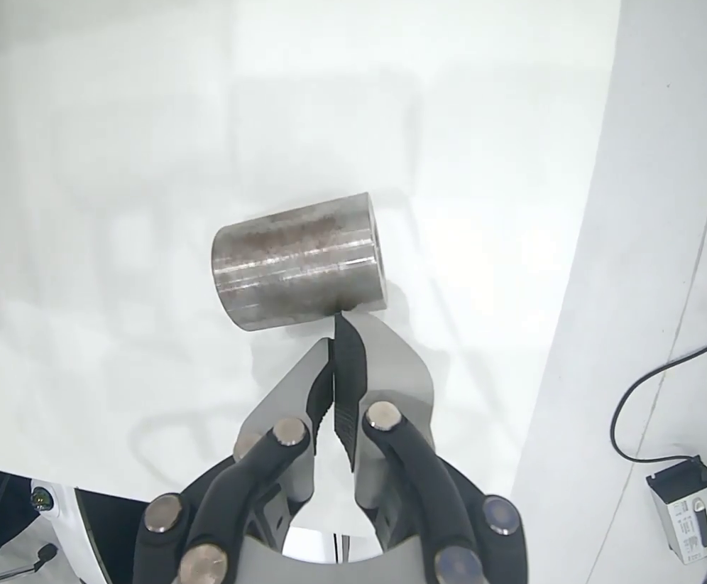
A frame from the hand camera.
Camera-to-cylinder at pixel (300, 258) range? Roughly is fine. Don't use digits. Twelve centimetres
Need depth of the point at (41, 411) from the camera. Roughly is fine. Don't use digits. Eighteen centimetres
For this image, is the camera closer to the point at (554, 543) or not, when compared with the point at (428, 20)? (yes/no) No
